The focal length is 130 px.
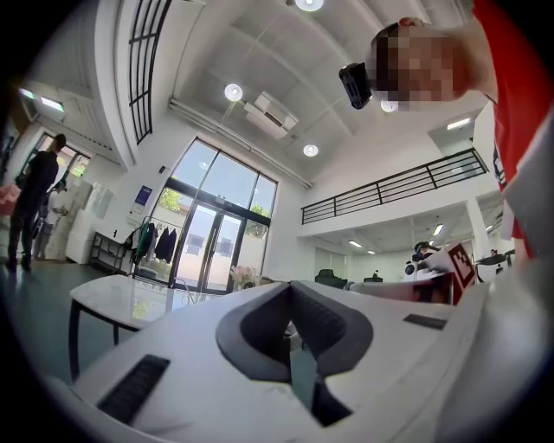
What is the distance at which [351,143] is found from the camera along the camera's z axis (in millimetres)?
4644

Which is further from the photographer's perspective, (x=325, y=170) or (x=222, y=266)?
(x=325, y=170)

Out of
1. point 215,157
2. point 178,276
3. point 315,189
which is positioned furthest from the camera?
point 315,189

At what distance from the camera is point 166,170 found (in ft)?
8.992

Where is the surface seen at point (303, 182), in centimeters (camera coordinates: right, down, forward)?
(106.8, -169.6, 598.9)

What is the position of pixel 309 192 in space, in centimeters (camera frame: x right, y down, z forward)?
(134.2, -123.5, 595.9)

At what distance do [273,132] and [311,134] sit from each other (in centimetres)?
166.6

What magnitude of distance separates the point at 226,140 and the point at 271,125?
66.24 inches

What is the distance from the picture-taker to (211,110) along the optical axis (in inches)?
139.03

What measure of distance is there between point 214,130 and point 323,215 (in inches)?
196.30

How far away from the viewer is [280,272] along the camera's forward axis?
4555mm

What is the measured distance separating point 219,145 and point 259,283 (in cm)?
474.9

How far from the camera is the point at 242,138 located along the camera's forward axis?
4019mm

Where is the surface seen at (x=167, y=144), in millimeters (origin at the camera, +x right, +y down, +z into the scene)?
(-3274, -2169, 2760)

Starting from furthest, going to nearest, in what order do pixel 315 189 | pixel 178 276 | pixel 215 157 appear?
pixel 315 189
pixel 215 157
pixel 178 276

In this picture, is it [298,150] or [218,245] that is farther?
[298,150]

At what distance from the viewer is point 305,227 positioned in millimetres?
5239

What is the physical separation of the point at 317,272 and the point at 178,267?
18.190ft

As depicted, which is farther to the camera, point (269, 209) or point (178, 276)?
point (269, 209)

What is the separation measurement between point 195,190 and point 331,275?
14.269 feet

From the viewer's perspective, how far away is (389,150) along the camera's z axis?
11.029 feet

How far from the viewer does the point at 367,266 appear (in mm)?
6631

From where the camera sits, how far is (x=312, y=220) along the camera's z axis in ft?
17.441
